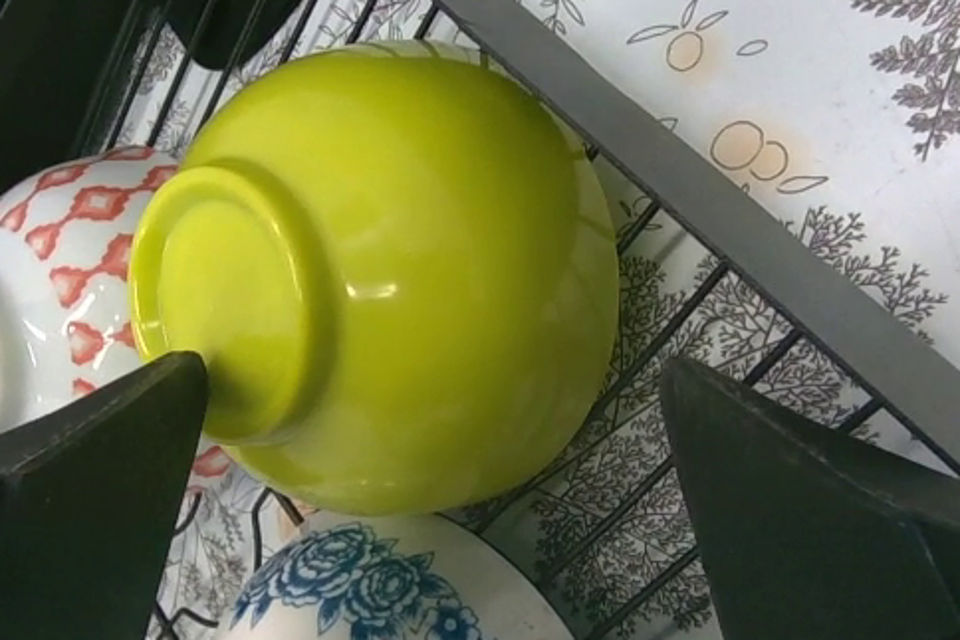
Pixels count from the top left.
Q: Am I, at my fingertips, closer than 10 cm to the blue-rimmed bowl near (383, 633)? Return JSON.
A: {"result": true}
